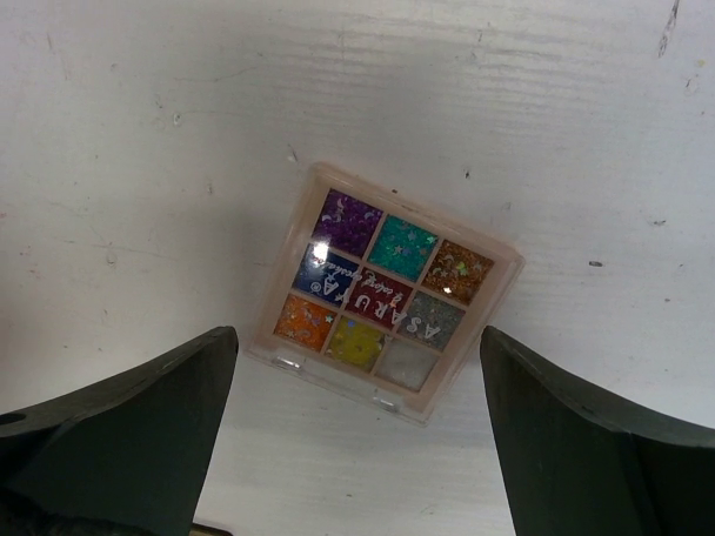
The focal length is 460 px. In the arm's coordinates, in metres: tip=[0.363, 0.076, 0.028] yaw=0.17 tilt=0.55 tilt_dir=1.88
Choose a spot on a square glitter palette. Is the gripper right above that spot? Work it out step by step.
Square glitter palette: at (385, 290)
Spot straight below the gripper: (361, 323)
Gap right in the image ≈ 0.008 m
Gap up in the image ≈ 0.012 m
Image right, in the arm's axes = (cos(yaw), sin(yaw)) = (cos(0.17), sin(0.17)) = (0.986, 0.169)
Image up, in the arm's axes = (-sin(yaw), cos(yaw)) = (-0.169, 0.986)
Move = gap right * image right + gap up * image up = 0.008 * (0.986, 0.169) + 0.012 * (-0.169, 0.986) = (0.006, 0.013) m
New position = tip + move = (0.363, 0.076) + (0.006, 0.013) = (0.369, 0.089) m
Distance to move = sqrt(0.006^2 + 0.013^2) = 0.014 m
Lined up (within 0.02 m)? 0.014 < 0.02, so yes
